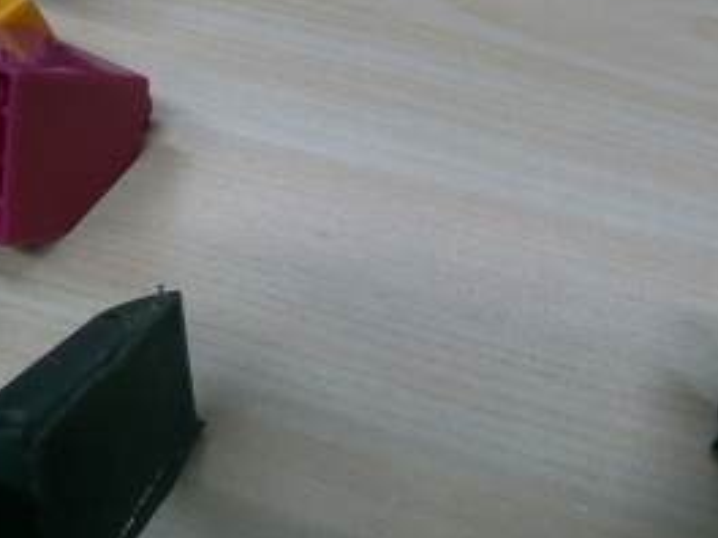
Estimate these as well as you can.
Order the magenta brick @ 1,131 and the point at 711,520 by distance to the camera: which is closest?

point at 711,520

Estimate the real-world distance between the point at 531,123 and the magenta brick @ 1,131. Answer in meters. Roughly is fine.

0.10

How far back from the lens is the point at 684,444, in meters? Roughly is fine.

0.09

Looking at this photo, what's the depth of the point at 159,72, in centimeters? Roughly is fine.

14

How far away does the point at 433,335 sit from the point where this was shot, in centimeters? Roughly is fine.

10

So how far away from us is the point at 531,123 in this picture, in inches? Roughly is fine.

5

